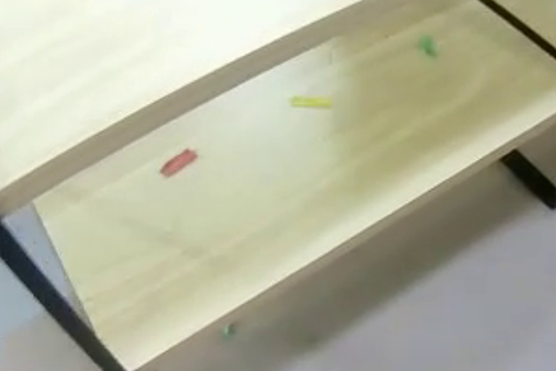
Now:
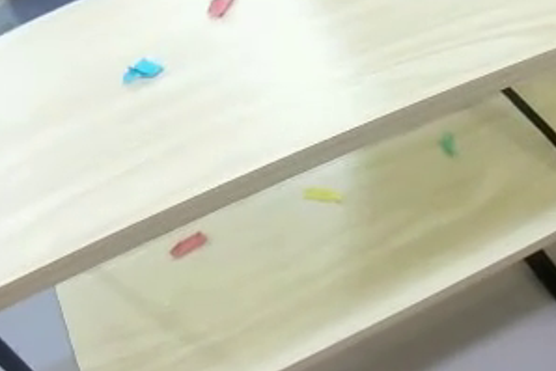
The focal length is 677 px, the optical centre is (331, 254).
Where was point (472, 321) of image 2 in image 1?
[461, 227]
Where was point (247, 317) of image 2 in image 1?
[250, 226]
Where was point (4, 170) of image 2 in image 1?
[7, 70]
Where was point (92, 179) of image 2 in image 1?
[107, 64]
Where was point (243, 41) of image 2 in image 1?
out of view
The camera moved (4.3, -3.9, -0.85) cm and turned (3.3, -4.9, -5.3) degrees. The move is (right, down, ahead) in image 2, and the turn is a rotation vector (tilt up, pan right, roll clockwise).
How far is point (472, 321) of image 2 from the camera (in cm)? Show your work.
In image 1: (461, 227)
Lens distortion: small
With the camera's turn undone = (461, 227) rotated by (-3.3, 4.9, 5.3) degrees = (522, 281)
Disparity in x = 522 - 472 = 50 px
Pixels from centre = 522 - 331 = 191 px
Depth = (focal length * move right - pixels from centre * move ahead) / disparity = (677 * 4.3 - 191 * (-0.85)) / 50 = (2911.1 - (-162.35)) / 50 = 3073.45 / 50 = 61.5 cm
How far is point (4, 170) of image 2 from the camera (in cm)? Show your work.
In image 1: (7, 70)
Lens distortion: too large to triangulate
Estimated depth: about 30.0 cm
